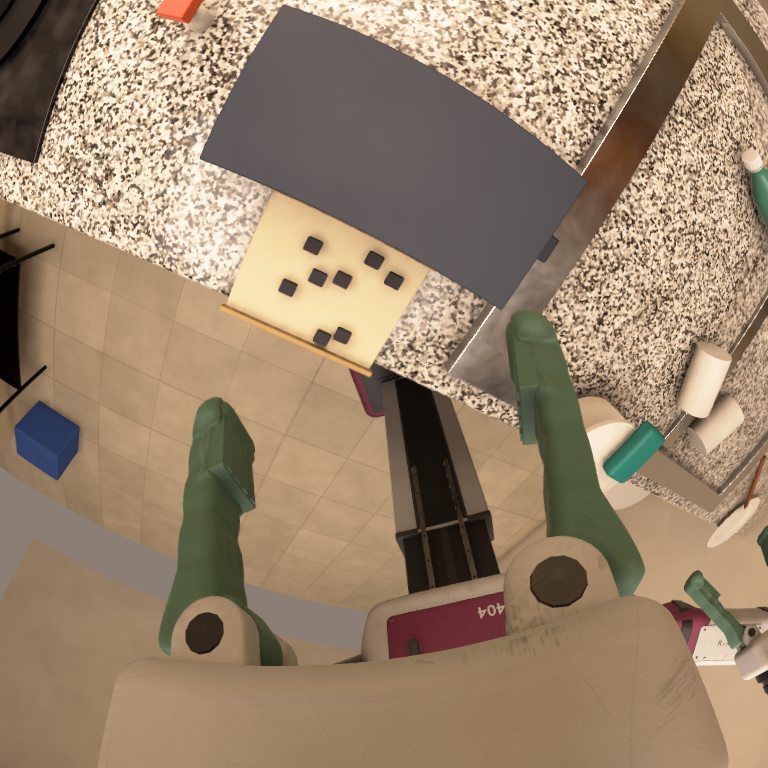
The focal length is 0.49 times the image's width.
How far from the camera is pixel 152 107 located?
0.924ft

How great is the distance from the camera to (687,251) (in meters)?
0.398

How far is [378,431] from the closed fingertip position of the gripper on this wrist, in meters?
1.584

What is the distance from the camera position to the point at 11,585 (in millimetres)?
1784

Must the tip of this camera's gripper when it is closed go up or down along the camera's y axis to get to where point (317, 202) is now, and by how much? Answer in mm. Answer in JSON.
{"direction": "up", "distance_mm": 156}

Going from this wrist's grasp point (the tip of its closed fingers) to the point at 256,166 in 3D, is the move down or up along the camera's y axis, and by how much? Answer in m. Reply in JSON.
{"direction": "up", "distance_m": 0.186}

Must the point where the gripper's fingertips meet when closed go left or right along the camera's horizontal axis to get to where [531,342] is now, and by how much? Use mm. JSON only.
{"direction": "right", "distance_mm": 50}

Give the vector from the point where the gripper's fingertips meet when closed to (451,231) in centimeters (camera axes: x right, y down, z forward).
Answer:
(6.5, -13.7, 17.8)

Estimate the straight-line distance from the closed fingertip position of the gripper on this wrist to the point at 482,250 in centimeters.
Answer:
24.4

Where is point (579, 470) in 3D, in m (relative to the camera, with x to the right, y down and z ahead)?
(0.040, 0.018, 0.068)

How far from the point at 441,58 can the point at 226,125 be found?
22.8cm

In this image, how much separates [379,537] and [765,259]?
220.4 centimetres

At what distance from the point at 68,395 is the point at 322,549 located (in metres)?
1.747

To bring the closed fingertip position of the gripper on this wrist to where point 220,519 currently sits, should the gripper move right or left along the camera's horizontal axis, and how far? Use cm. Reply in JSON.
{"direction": "left", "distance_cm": 4.0}

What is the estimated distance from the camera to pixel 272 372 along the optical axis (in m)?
1.513

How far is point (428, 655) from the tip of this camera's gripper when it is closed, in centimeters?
10.3

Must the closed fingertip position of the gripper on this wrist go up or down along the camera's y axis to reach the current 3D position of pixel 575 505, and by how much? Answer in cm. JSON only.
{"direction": "down", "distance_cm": 2.2}

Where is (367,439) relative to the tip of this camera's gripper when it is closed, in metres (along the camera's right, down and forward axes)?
(-0.071, 0.255, 1.591)

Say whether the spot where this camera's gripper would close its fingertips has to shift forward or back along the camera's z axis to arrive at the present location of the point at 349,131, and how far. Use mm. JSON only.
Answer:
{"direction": "forward", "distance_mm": 127}

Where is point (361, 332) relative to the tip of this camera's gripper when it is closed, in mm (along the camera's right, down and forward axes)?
(-21, -61, 299)
